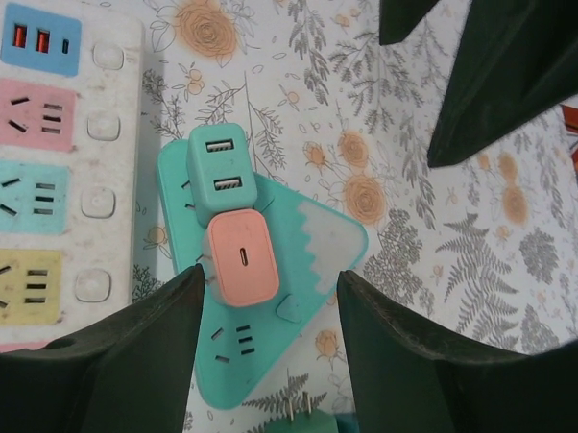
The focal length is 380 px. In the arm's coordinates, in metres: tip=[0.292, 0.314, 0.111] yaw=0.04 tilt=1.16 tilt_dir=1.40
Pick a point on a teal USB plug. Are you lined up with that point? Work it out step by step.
Teal USB plug: pixel (219, 178)
Where the gripper would land, going straight down: (249, 282)
Offset right in the image ≈ -0.016 m
Offset up in the image ≈ 0.045 m
Image right, in the arm's axes = (cos(yaw), sin(yaw)) = (cos(0.04), sin(0.04)) = (0.999, 0.040)
Image up, in the arm's axes = (-sin(yaw), cos(yaw)) = (-0.040, 0.999)
Move = offset right × image right + offset up × image up = -0.016 × (0.999, 0.040) + 0.045 × (-0.040, 0.999) = (-0.018, 0.044) m
New position = tip + move = (0.292, 0.314) + (-0.018, 0.044) = (0.274, 0.358) m
Distance to move = √((-0.018)² + 0.044²) = 0.048 m
Lined up (within 0.02 m)? 0.048 ≥ 0.02, so no
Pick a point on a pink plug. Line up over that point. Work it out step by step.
Pink plug: pixel (242, 257)
Where the gripper would land, going straight down: (249, 282)
Offset right in the image ≈ -0.003 m
Offset up in the image ≈ 0.011 m
Image right, in the arm's axes = (cos(yaw), sin(yaw)) = (cos(0.04), sin(0.04)) = (0.999, 0.040)
Image up, in the arm's axes = (-sin(yaw), cos(yaw)) = (-0.040, 0.999)
Move = offset right × image right + offset up × image up = -0.003 × (0.999, 0.040) + 0.011 × (-0.040, 0.999) = (-0.003, 0.011) m
New position = tip + move = (0.292, 0.314) + (-0.003, 0.011) = (0.289, 0.325) m
Distance to move = √((-0.003)² + 0.011²) = 0.011 m
Lined up to begin with (within 0.02 m)? 0.011 < 0.02, so yes
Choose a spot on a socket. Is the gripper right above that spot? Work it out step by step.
Socket: pixel (297, 288)
Where the gripper would land, going straight down: (249, 282)
Offset right in the image ≈ 0.044 m
Offset up in the image ≈ 0.001 m
Image right, in the arm's axes = (cos(yaw), sin(yaw)) = (cos(0.04), sin(0.04)) = (0.999, 0.040)
Image up, in the arm's axes = (-sin(yaw), cos(yaw)) = (-0.040, 0.999)
Move = offset right × image right + offset up × image up = 0.044 × (0.999, 0.040) + 0.001 × (-0.040, 0.999) = (0.044, 0.003) m
New position = tip + move = (0.292, 0.314) + (0.044, 0.003) = (0.336, 0.317) m
Distance to move = √(0.044² + 0.003²) = 0.044 m
Lined up (within 0.02 m)? 0.044 ≥ 0.02, so no
